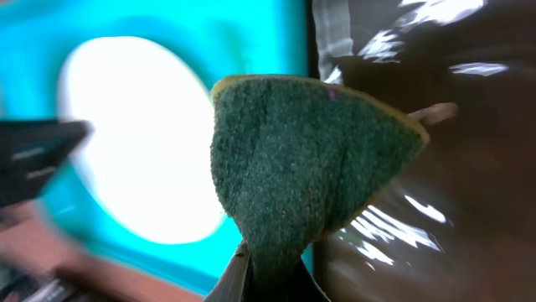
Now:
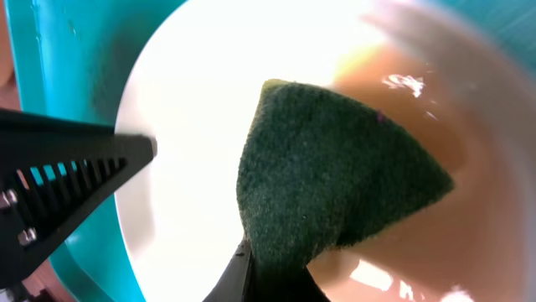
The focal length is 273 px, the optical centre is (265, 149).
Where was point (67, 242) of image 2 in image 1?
[70, 209]
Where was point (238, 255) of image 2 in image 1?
on the gripper
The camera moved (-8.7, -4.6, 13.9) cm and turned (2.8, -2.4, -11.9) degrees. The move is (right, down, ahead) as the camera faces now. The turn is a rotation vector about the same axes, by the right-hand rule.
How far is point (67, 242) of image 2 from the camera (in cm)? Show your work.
Match in image 1: (70, 209)
Lens distortion: small
Without the rotation = (70, 209) rotated by (-2.8, 2.4, 11.9) degrees = (76, 181)
Parallax in y = 181 − 242 = -61 px
Pixels from centre = 181 − 149 = 32 px
Depth = (focal length × move down − pixels from centre × move ahead) ÷ parallax = (273 × (-4.6) − 32 × 13.9) ÷ (-61) = (-1255.8 − 444.8) ÷ (-61) = -1700.6 ÷ (-61) = 27.9 cm
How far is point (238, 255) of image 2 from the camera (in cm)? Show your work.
Match in image 1: it moves with the camera, so can't triangulate
Estimated depth ≈ 7.7 cm
